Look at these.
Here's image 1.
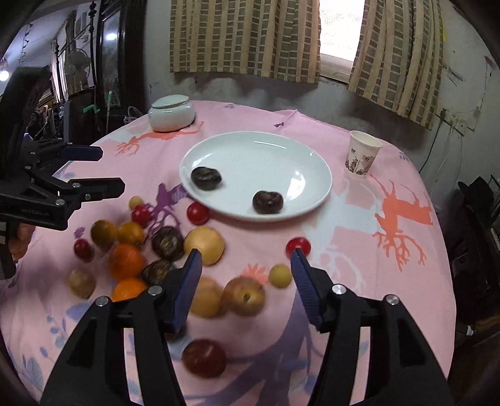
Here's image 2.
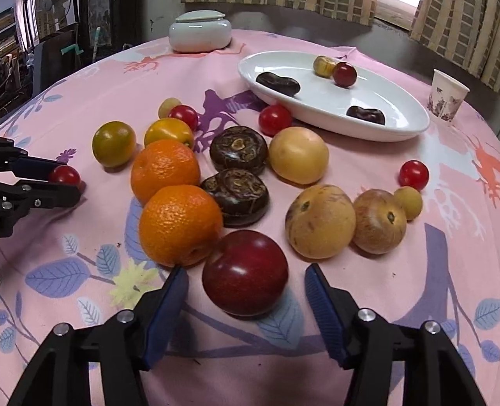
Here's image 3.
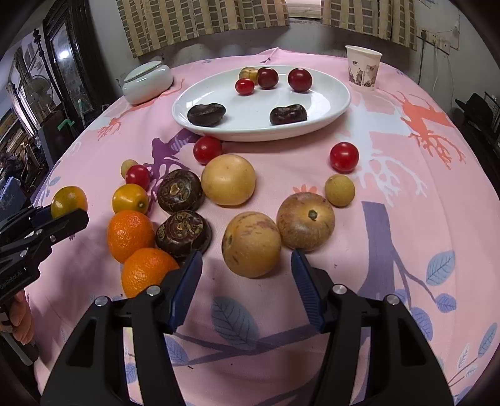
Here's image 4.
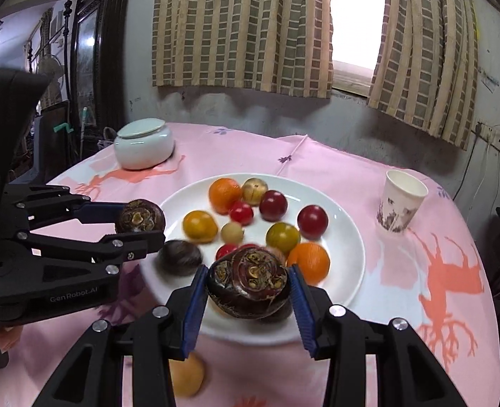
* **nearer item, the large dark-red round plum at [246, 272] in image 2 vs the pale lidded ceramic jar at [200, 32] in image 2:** The large dark-red round plum
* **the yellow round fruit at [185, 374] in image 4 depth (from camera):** 11.7 centimetres
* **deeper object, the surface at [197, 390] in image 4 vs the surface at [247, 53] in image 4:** The surface at [247, 53] in image 4
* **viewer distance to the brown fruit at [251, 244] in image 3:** 10.5 centimetres
